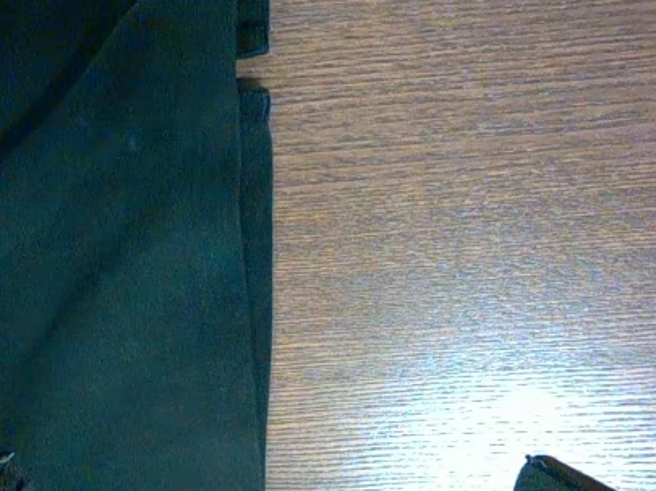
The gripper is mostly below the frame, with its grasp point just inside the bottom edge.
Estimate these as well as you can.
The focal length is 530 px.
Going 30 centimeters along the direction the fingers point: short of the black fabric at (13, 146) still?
Nope.

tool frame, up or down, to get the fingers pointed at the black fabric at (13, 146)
Up.

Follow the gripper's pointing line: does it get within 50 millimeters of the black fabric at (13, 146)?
Nope.

